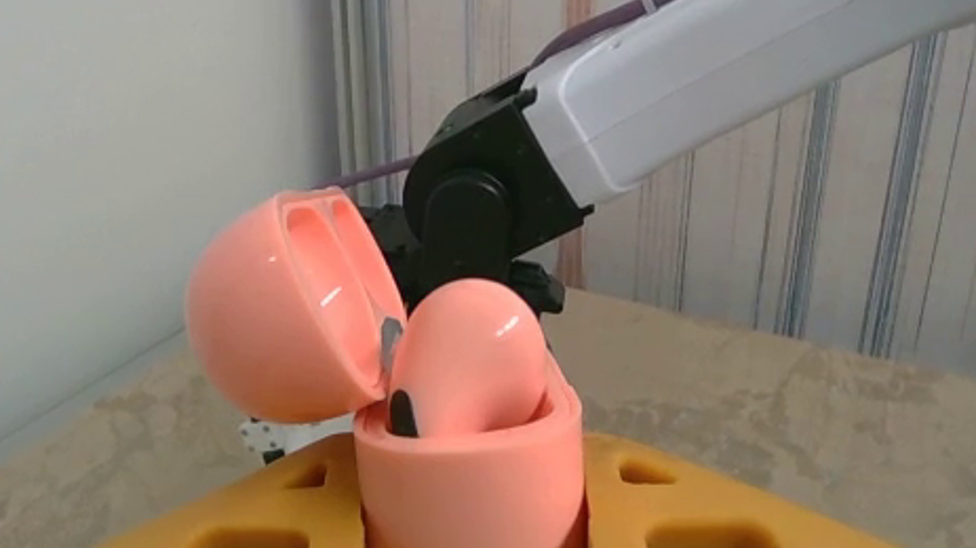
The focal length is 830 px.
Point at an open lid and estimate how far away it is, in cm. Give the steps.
Position in the image: (277, 329)
Edge pixels: (245, 216), (344, 414)
Span in the image = sqrt((344 - 245)^2 + (414 - 216)^2) = 221 px
True span: about 2.0 cm
Distance from the camera = focal length * true span / span in the image = 830 * 2.0 / 221 = 7.5 cm
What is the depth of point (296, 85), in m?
0.930
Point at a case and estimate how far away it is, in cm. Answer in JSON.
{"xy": [464, 538], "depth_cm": 6.8}
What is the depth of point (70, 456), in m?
0.570
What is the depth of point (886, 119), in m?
0.686
